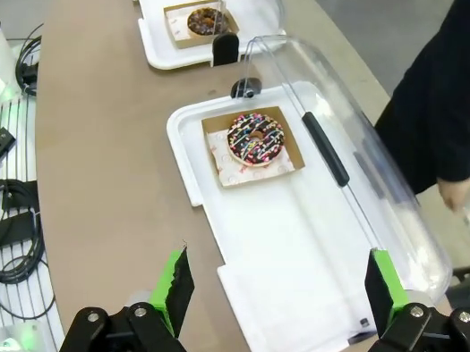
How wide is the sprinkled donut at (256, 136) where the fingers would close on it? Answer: A grasp on the sprinkled donut at (256, 136) requires a jaw opening of about 3.6 inches.
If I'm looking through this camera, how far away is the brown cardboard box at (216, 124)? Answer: In this image, the depth of the brown cardboard box at (216, 124) is roughly 21.3 inches.
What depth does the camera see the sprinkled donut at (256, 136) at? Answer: Along the camera's viewing axis, the sprinkled donut at (256, 136) is 20.8 inches out.
